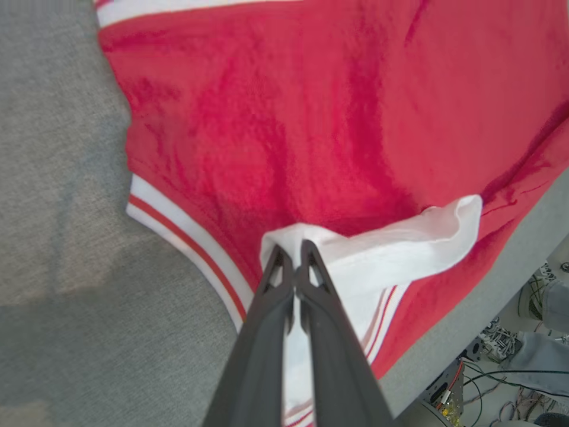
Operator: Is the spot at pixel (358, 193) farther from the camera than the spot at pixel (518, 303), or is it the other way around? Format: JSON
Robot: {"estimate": "spot at pixel (518, 303)"}
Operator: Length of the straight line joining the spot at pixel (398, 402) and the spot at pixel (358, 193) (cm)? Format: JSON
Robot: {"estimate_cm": 18.9}
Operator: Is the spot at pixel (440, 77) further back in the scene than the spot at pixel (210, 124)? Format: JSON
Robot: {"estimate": true}
